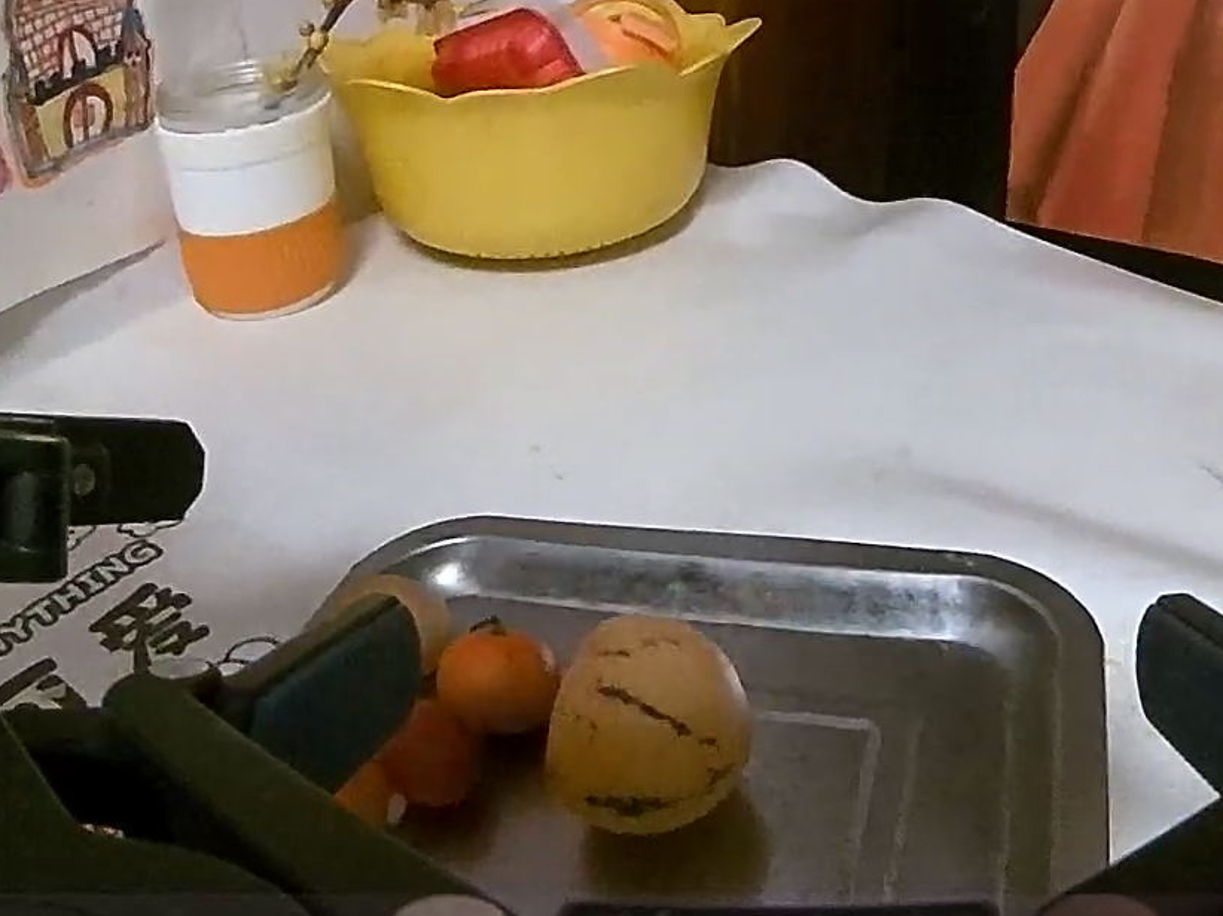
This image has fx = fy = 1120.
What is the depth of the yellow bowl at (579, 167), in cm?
51.8
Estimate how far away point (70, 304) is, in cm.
43.1
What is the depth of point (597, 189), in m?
0.484
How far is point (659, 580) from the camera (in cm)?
29.5
